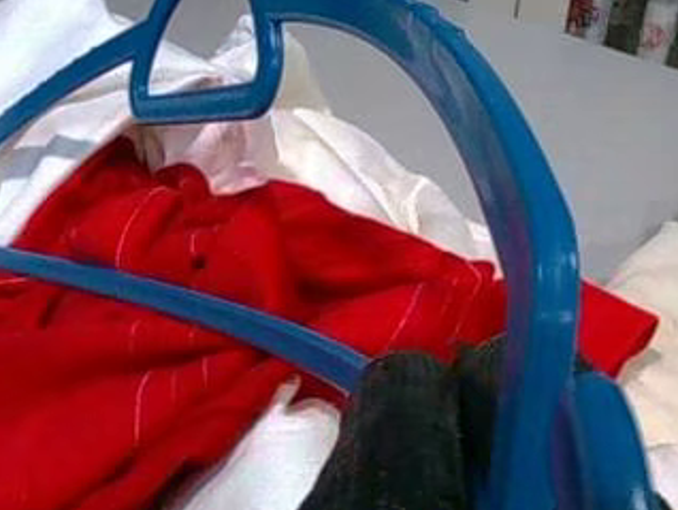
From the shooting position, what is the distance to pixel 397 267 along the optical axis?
0.716ft

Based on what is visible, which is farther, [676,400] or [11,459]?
[676,400]

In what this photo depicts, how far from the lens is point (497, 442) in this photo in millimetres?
70

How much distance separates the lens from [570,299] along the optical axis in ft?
0.232

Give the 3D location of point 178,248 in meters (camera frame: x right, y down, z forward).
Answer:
(-0.042, -0.001, 0.227)

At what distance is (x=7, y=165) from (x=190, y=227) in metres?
0.095

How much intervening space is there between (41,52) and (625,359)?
0.760 ft

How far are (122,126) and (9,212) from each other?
46mm

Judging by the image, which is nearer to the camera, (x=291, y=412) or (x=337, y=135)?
(x=291, y=412)

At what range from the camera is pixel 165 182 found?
0.267m

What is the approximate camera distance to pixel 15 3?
334 millimetres

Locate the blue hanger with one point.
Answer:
[525,280]

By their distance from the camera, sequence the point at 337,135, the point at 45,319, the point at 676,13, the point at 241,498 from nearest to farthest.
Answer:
the point at 241,498
the point at 45,319
the point at 337,135
the point at 676,13

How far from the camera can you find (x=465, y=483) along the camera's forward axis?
0.071 m

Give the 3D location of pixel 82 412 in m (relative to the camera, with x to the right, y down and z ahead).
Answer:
(-0.055, 0.034, 0.184)

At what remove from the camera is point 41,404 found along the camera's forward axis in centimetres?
18.9

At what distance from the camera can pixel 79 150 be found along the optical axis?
0.291 metres

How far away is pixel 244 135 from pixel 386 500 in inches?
10.29
